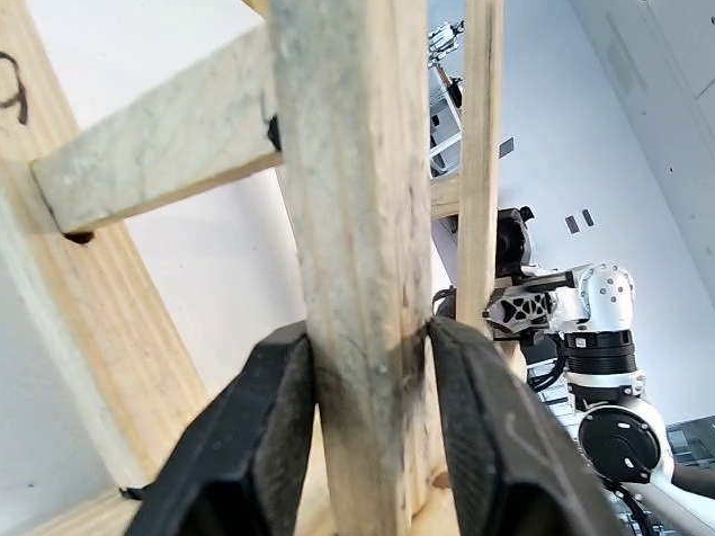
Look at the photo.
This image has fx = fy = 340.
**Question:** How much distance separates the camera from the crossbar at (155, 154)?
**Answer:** ~9.8 cm.

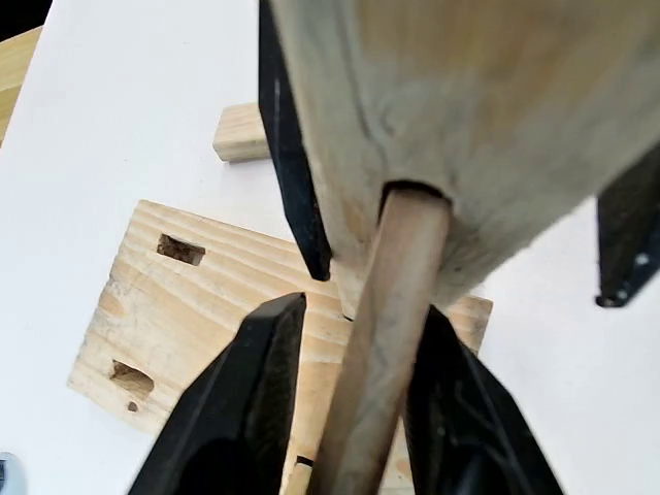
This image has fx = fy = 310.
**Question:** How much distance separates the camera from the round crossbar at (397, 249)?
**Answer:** ~5.8 cm.

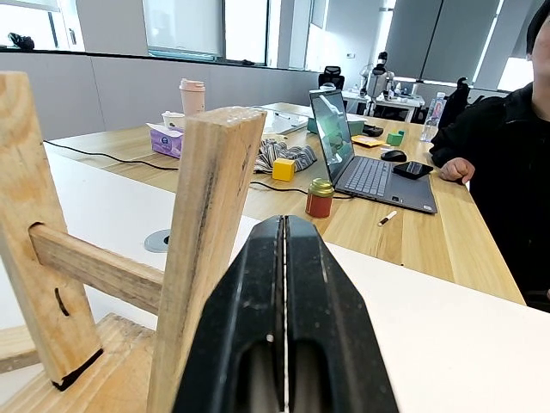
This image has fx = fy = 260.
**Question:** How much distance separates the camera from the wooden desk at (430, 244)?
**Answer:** ~50.8 cm.

